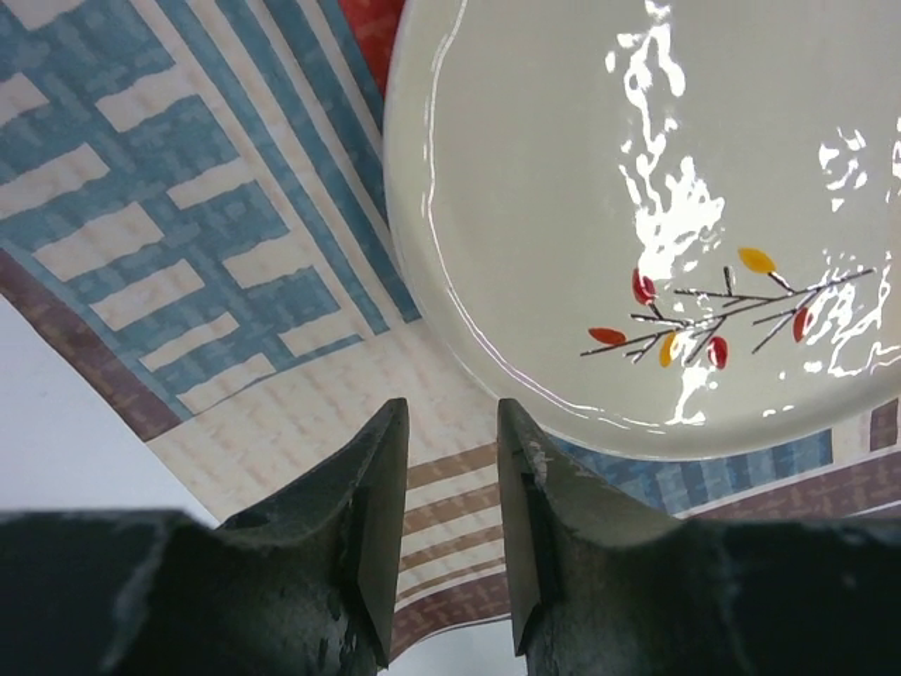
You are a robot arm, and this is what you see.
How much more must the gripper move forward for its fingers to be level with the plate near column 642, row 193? The plate near column 642, row 193: 1.8 in.
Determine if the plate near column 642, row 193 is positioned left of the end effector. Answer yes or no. No
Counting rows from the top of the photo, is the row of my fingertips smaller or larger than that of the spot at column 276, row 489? The row number is smaller for the fingertips.
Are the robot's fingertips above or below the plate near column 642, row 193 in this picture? The robot's fingertips appear below the plate near column 642, row 193 in the picture.
